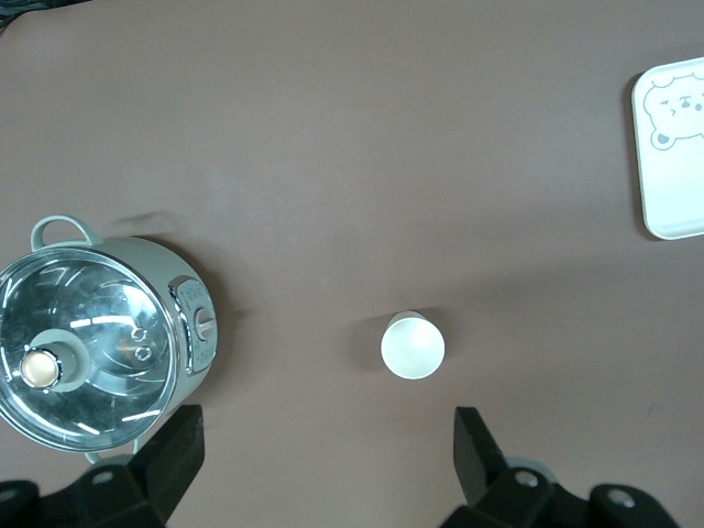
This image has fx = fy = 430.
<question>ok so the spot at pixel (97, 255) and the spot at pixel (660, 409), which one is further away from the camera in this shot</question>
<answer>the spot at pixel (660, 409)</answer>
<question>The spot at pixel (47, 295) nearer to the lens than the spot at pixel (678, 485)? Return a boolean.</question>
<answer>true</answer>
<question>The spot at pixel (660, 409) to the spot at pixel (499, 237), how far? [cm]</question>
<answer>33.7 cm</answer>
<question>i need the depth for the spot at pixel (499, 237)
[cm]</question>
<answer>57.8 cm</answer>
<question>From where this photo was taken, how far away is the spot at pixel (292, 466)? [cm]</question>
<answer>63.2 cm</answer>
